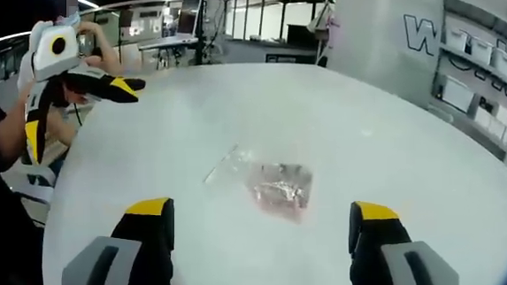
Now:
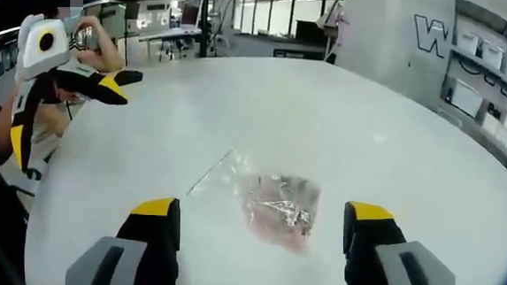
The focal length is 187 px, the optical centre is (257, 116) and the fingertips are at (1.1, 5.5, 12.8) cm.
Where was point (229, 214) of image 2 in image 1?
[237, 196]
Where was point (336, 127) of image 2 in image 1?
[327, 125]
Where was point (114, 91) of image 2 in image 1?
[125, 91]
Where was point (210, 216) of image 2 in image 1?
[223, 197]
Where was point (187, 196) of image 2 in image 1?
[201, 184]
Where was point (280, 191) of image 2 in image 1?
[280, 175]
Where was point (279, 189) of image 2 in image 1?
[278, 173]
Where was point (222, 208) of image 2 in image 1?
[231, 192]
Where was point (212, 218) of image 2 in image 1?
[225, 199]
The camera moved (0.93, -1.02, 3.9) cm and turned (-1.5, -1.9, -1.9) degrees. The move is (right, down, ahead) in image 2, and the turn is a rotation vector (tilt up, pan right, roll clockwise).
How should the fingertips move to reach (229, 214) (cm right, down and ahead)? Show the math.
Same point in image 1: (237, 196)
Lens distortion: too large to triangulate
Depth by eye: about 15.8 cm
Right of the camera: about -2.6 cm
Down from the camera: about 9.3 cm
Offset = (right, down, depth) - fingertips = (-2.6, 9.3, 15.8) - (1.1, 5.5, 12.8) = (-3.7, 3.8, 3.0) cm
If I closed now, would that point be between the fingertips? no
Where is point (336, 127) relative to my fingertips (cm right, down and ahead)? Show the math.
Same point in image 1: (327, 125)
Lens distortion: small
Corrected for the turn = (327, 125) rotated by (1.5, 1.9, 1.9) degrees = (334, 123)
Parallax in y = 123 - 127 = -4 px, too small to triangulate
Depth by eye: about 33.7 cm
Right of the camera: about 15.3 cm
Down from the camera: about 2.2 cm
Offset = (right, down, depth) - fingertips = (15.3, 2.2, 33.7) - (1.1, 5.5, 12.8) = (14.2, -3.3, 20.9) cm
If I closed now, would that point be between the fingertips? no
